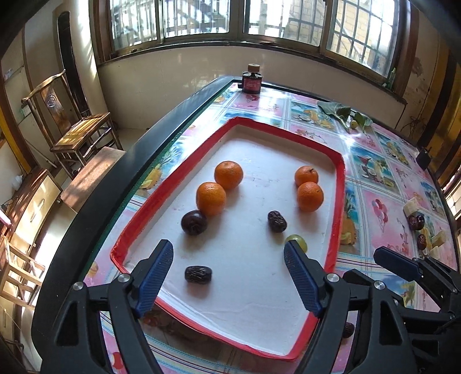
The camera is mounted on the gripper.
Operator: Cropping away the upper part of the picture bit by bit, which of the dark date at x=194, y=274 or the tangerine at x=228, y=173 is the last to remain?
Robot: the dark date
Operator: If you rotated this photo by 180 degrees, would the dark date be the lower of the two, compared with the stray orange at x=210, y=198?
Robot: no
